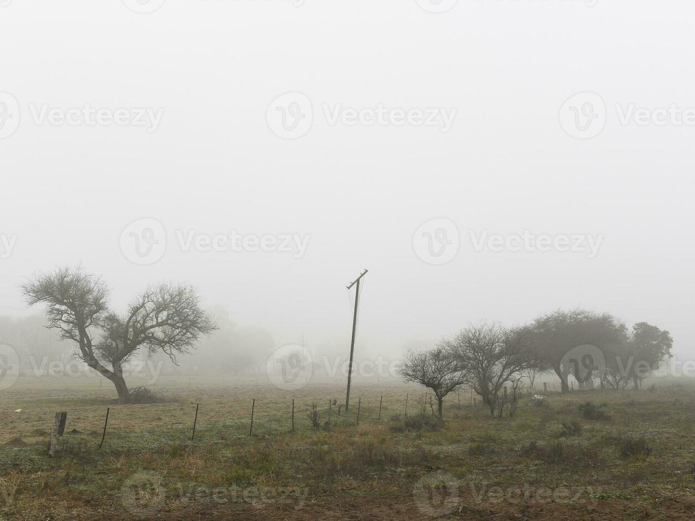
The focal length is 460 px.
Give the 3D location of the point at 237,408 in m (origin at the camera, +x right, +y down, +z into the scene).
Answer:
(-8.07, 10.85, 33.57)

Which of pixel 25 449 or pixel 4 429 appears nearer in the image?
pixel 25 449

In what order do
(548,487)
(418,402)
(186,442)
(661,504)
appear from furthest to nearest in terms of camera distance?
(418,402) > (186,442) > (548,487) > (661,504)

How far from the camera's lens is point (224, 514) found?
11600 millimetres

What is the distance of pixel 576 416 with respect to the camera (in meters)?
30.2

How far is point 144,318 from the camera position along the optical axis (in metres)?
37.0

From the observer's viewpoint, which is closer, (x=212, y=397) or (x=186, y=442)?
(x=186, y=442)

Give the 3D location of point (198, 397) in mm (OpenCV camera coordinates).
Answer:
(-13998, 12930, 43041)

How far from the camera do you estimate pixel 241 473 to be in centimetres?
1493

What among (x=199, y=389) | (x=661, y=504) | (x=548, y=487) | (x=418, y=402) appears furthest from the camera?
(x=199, y=389)

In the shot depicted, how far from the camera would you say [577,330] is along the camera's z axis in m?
54.9

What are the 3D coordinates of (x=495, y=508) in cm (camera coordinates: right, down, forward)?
(380, 642, 1223)

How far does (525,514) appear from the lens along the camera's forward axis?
1173cm

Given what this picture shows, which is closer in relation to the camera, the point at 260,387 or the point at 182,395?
the point at 182,395

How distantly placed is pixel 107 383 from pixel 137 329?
3722 cm

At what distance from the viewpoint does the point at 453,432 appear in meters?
24.5

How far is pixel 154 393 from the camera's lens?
41.1 m

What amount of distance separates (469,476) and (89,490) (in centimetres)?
1166

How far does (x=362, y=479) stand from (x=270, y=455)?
4.28 meters

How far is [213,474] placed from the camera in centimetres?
1499

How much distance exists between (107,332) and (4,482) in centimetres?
2699

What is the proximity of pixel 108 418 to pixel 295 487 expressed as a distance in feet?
57.3

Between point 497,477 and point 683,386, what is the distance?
218ft
